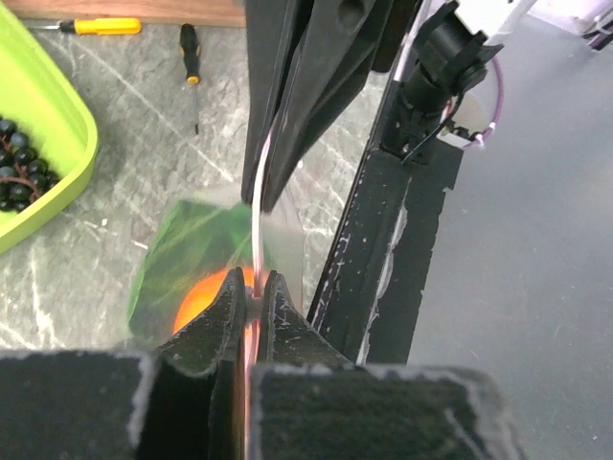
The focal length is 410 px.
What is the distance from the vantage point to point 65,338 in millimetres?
411

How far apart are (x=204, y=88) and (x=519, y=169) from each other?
447 mm

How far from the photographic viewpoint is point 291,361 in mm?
74

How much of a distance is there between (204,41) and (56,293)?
1.232 ft

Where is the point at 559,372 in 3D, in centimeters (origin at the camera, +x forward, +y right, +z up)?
(51.4, 30.5, -17.2)

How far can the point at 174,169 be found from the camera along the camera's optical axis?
1.619 ft

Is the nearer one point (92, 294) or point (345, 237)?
point (92, 294)

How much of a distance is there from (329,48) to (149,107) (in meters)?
0.442

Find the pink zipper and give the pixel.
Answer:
(257, 220)

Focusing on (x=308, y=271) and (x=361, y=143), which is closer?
(x=308, y=271)

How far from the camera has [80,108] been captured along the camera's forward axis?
40.7cm

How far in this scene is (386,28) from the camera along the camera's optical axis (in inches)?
6.38

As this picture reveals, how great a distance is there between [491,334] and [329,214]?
244 mm

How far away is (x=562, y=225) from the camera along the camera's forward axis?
0.582m

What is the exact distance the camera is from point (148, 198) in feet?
1.561

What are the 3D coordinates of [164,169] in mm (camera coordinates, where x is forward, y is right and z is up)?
(491, -173, 74)

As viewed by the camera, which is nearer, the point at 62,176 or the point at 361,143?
the point at 62,176

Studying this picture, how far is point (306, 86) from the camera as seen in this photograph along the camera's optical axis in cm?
14.0

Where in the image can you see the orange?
[197, 299]
